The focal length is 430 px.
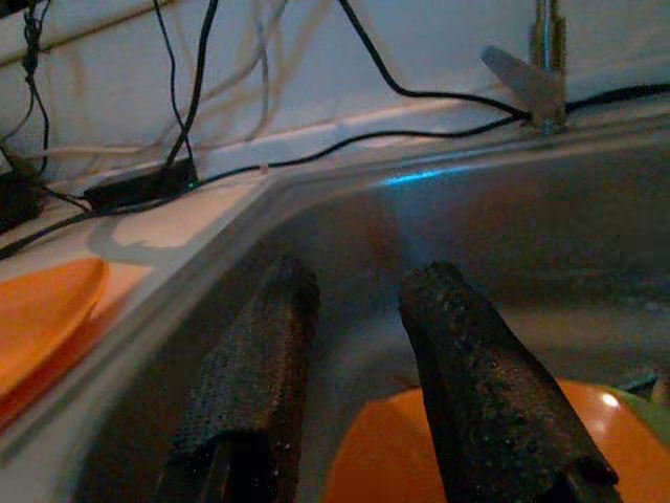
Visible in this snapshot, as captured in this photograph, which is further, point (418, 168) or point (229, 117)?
point (229, 117)

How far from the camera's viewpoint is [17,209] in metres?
0.566

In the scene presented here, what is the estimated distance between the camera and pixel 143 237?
38.8 centimetres

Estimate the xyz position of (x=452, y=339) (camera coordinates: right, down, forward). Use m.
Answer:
(0.021, 0.016, 0.071)

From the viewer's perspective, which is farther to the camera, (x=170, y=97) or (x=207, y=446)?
(x=170, y=97)

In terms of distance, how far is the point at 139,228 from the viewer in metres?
0.412

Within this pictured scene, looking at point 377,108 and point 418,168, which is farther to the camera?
point 377,108

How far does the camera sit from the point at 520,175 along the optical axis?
33.5 centimetres

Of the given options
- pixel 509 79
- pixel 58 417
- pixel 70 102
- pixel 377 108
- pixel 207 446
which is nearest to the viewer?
pixel 207 446

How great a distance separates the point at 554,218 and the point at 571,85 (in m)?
0.134

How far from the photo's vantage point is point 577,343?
14.05 inches

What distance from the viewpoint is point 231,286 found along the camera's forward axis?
28.5cm

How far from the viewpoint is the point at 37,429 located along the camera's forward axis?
0.576ft

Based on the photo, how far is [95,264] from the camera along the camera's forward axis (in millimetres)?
282

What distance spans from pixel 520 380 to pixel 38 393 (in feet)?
0.722

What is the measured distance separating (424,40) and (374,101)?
7.4cm

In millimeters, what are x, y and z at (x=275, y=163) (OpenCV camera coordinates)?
(-65, -95, 473)

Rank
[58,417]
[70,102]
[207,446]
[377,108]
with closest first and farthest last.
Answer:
[207,446] < [58,417] < [377,108] < [70,102]

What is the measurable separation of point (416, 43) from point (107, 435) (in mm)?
385

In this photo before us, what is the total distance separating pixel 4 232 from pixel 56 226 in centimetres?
15.0

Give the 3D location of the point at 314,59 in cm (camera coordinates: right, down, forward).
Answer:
(-1.8, -19.1, 42.2)

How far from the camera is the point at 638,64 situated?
1.177ft

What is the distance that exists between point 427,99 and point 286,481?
40.5 cm
